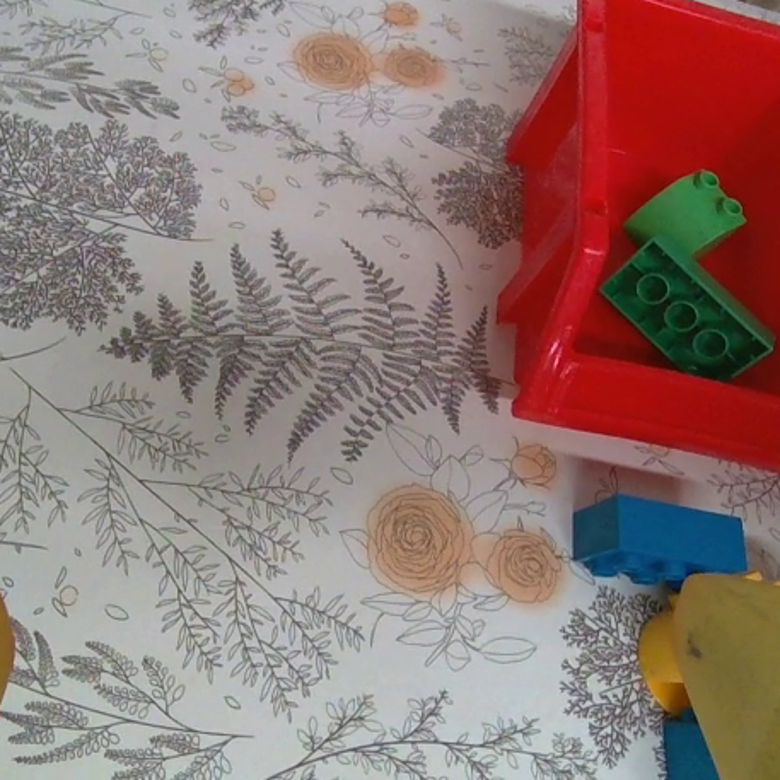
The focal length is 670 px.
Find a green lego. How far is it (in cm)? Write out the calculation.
Position in the image: (710, 337)
Opposite edges: (630, 260), (745, 369)
Apparent span = sqrt((745 - 630)^2 + (369 - 260)^2) = 158 px
Physical span ≈ 6.4 cm
Depth = focal length * physical span / apparent span = 670 * 6.4 / 158 = 27.1 cm
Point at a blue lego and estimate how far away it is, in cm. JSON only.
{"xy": [642, 540], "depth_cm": 22.4}
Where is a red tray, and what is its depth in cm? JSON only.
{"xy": [666, 87], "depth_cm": 29.7}
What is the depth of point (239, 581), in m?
0.228
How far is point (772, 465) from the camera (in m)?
0.248
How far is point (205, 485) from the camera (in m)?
0.239
